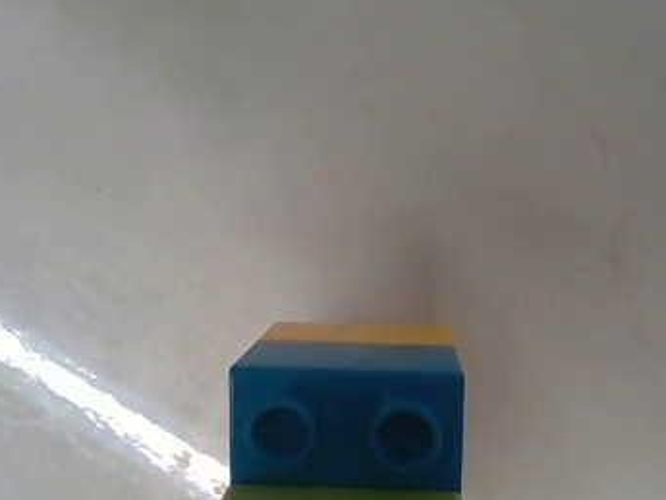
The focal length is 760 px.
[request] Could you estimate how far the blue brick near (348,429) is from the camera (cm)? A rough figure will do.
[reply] 10
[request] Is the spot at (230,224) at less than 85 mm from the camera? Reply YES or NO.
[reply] NO
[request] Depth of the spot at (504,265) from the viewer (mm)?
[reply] 171
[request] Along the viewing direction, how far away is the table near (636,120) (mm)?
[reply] 166
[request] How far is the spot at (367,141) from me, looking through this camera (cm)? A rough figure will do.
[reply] 17
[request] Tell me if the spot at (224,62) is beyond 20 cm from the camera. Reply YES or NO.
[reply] NO
